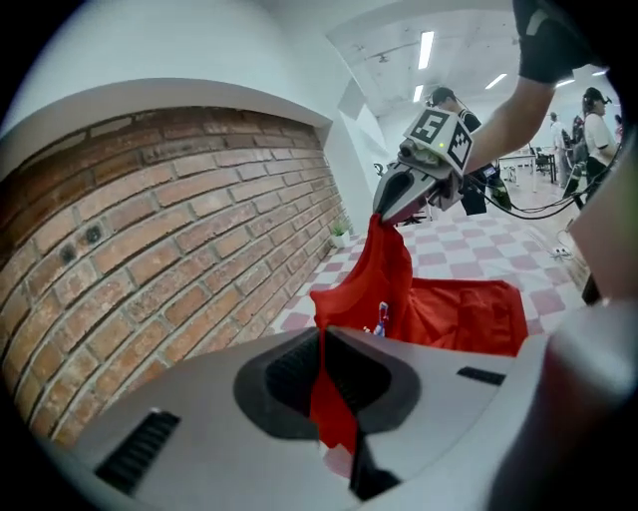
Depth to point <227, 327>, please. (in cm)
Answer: 32.8 cm.
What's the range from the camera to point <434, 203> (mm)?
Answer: About 219 mm.
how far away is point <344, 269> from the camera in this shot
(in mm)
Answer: The camera is 551 mm from point <344, 269>.
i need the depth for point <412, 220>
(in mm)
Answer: Looks like 2233 mm.
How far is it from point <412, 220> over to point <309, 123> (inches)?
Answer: Looks like 88.5 in.
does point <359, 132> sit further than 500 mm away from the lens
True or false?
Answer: True.
